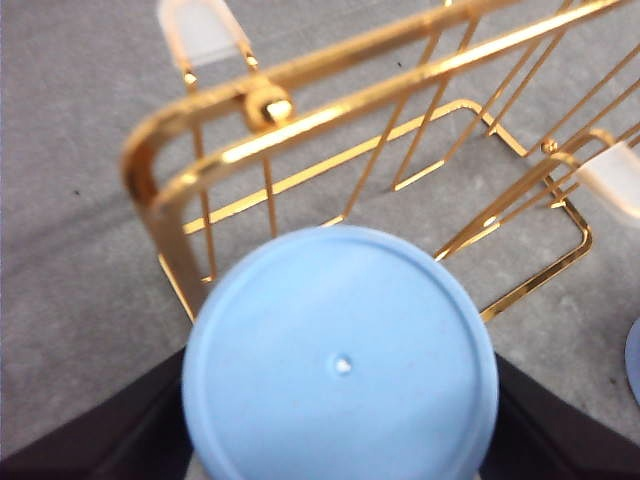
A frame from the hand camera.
Tell me: the point at (x=442, y=110) or the point at (x=38, y=254), which is nearer the camera?
Answer: The point at (x=38, y=254)
If I'm looking through this camera, how far away is the point at (x=443, y=316)?
Answer: 8.9 centimetres
For the point at (x=7, y=205) and the point at (x=611, y=218), which is farther from the camera?
Answer: The point at (x=611, y=218)
Which is at a greater distance from the camera, the point at (x=117, y=90) or the point at (x=116, y=239)?
Answer: The point at (x=117, y=90)
